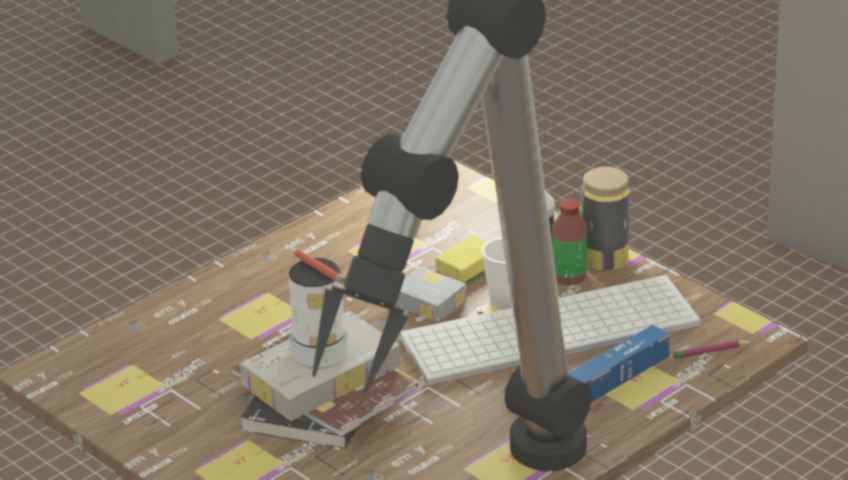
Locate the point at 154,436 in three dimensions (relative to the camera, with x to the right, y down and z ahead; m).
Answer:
(-0.385, 0.281, 3.544)

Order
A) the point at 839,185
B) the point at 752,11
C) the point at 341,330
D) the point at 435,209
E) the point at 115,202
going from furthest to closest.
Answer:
the point at 752,11 > the point at 115,202 > the point at 839,185 > the point at 341,330 > the point at 435,209

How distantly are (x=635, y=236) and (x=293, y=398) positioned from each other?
1.81 meters

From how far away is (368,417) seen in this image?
3.53 meters

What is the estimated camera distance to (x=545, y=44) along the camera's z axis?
590.5 cm

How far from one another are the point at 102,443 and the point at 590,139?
7.266 feet

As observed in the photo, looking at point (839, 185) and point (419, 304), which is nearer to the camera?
point (419, 304)

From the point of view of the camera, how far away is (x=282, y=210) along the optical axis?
5.30 meters

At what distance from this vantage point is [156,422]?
3573mm

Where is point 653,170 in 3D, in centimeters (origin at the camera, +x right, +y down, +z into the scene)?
(50.0, -15.1, 540.2)

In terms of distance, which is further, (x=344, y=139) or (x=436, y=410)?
(x=344, y=139)

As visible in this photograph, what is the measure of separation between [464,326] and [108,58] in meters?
2.39

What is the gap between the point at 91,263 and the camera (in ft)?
16.90

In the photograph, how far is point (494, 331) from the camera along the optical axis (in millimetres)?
3713

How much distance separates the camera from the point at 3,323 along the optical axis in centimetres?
497.2

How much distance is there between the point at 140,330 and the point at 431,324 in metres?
0.44

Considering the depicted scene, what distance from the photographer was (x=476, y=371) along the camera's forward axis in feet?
11.96
